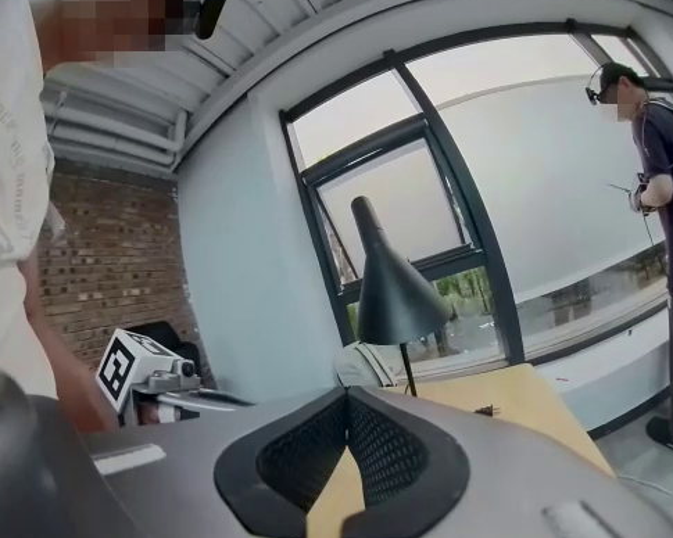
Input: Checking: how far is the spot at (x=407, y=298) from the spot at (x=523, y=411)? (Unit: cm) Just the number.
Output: 37.7
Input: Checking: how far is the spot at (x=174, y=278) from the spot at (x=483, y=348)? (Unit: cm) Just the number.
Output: 228.3
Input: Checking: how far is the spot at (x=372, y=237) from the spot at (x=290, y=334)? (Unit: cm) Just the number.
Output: 95.1
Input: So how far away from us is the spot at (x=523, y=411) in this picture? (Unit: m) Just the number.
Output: 0.276
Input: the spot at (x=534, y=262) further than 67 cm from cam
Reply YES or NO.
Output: YES
